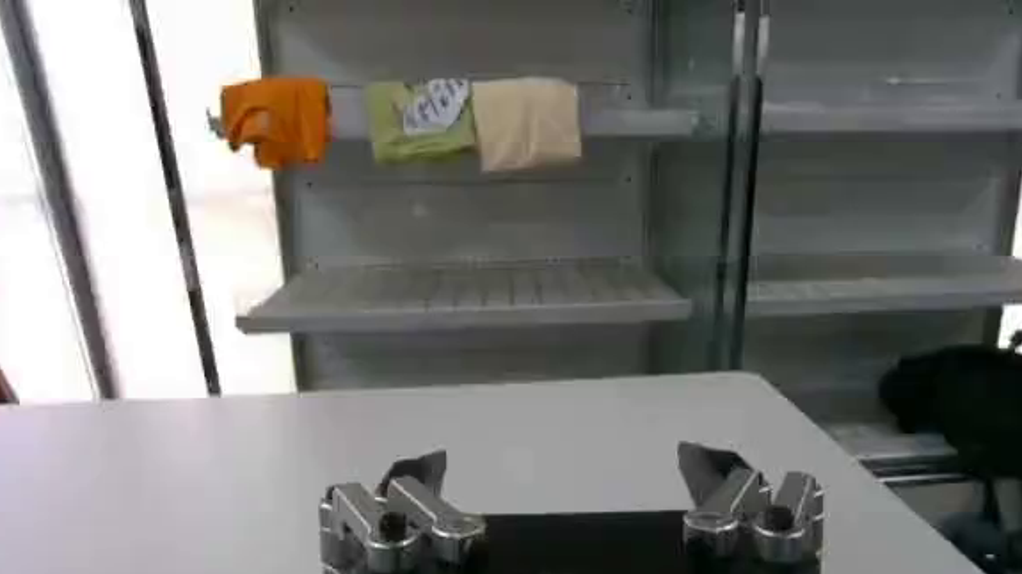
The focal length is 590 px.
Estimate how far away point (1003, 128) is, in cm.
119.1
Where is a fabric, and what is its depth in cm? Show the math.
Location: (274, 107)
Edges: (225, 127), (328, 118)
Apparent span = √((328 − 225)² + (127 − 118)²) = 103 px
Physical span ≈ 18.2 cm
Depth = focal length × physical span ÷ apparent span = 590 × 18.2 ÷ 103 = 104.3 cm
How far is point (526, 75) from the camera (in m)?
1.426
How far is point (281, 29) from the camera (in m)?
1.360
